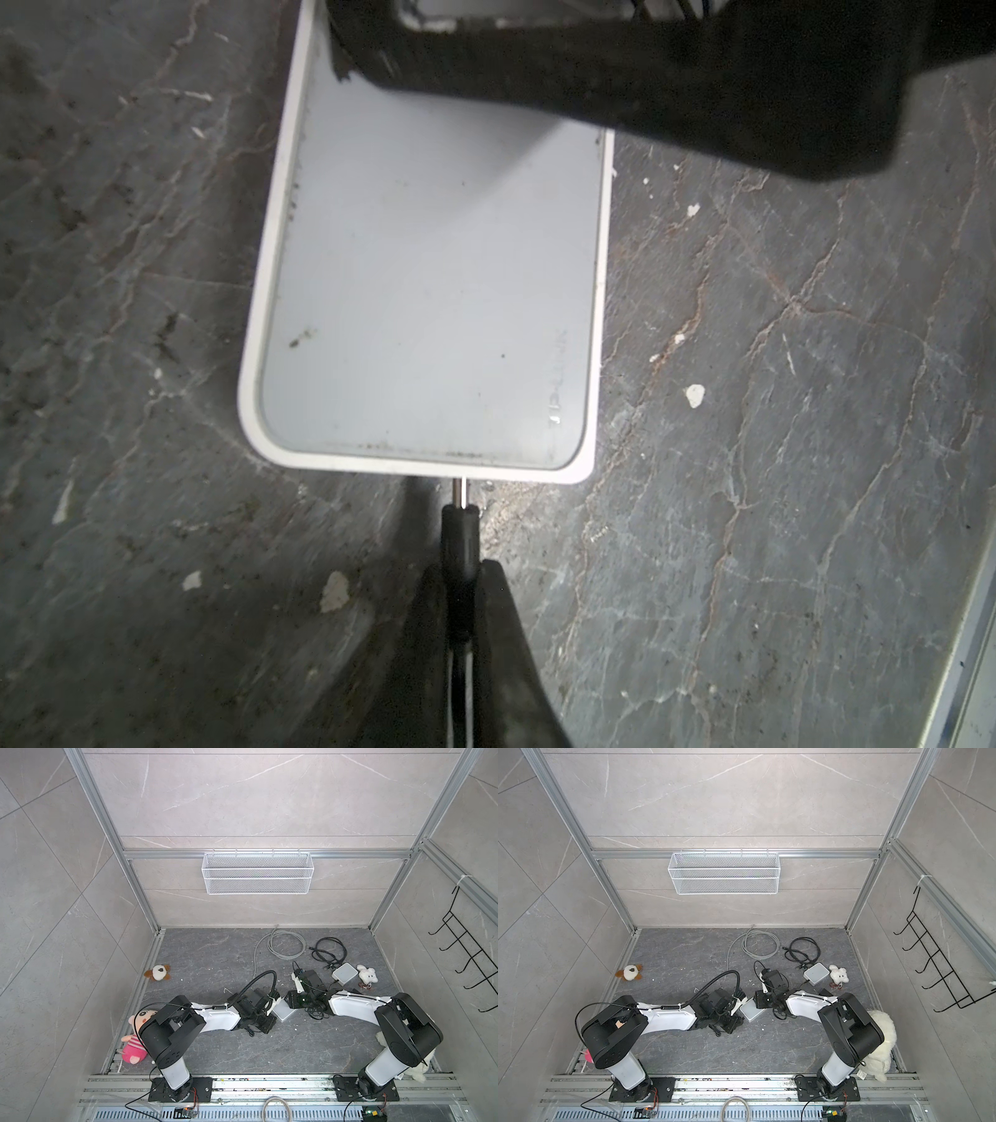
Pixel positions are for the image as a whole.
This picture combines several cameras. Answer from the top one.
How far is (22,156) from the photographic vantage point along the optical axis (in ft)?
0.227

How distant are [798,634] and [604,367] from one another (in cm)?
10.9

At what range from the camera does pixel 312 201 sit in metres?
0.074

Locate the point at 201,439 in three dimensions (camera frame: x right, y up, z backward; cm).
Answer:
(-6.0, -1.2, -8.0)

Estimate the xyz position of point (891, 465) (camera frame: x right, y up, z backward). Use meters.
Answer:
(0.150, -0.032, -0.176)

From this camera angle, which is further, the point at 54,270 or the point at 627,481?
the point at 627,481

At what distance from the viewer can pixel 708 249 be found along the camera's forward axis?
0.142 metres

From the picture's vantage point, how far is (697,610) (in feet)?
0.434

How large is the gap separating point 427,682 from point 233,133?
10.5 cm

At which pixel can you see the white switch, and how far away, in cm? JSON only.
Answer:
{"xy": [429, 290], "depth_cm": 8.4}

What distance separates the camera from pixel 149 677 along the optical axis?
0.248 feet

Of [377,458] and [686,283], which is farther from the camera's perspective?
[686,283]

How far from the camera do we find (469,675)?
0.275 feet

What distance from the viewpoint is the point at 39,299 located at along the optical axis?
70 millimetres

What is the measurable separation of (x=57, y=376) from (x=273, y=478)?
42 mm

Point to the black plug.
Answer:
[461, 532]

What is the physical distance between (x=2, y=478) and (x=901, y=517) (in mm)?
266

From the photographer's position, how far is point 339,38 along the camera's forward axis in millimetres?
74
